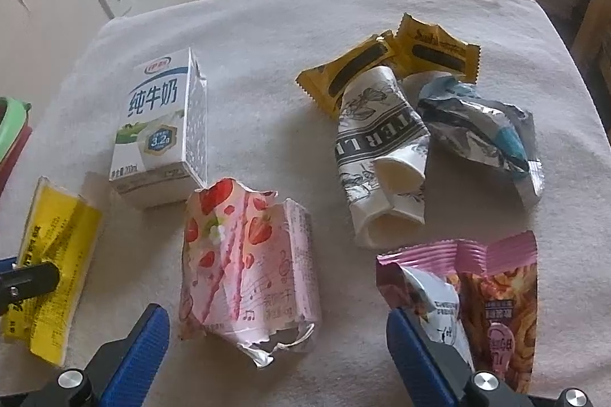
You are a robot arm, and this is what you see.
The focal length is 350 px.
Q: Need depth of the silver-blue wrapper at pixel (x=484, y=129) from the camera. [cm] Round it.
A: approx. 15 centimetres
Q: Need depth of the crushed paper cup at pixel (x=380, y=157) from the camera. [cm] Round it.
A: approx. 15 centimetres
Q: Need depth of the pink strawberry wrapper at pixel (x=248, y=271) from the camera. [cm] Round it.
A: approx. 16 centimetres
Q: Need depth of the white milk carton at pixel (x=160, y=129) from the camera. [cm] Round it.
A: approx. 20 centimetres
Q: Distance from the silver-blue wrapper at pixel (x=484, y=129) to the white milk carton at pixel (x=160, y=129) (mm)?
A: approx. 184 millimetres
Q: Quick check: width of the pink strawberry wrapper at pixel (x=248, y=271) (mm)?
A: approx. 65 millimetres
